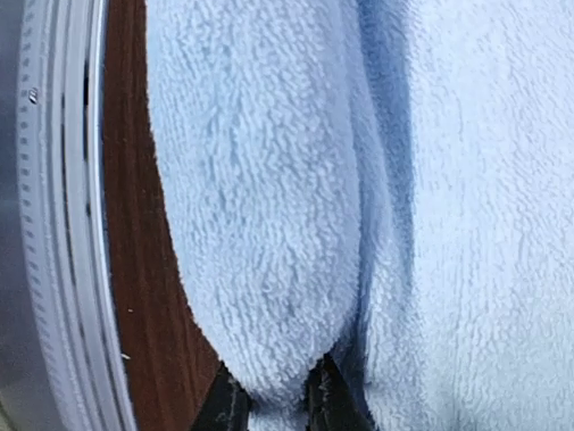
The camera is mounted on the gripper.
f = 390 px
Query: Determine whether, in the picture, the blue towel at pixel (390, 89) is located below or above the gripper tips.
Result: In the picture, the blue towel at pixel (390, 89) is above the gripper tips.
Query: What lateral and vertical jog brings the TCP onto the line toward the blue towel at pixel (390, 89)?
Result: Translate 2.4 cm right and 6.8 cm up.
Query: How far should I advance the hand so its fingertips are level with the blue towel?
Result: The blue towel is 1.9 cm ahead.
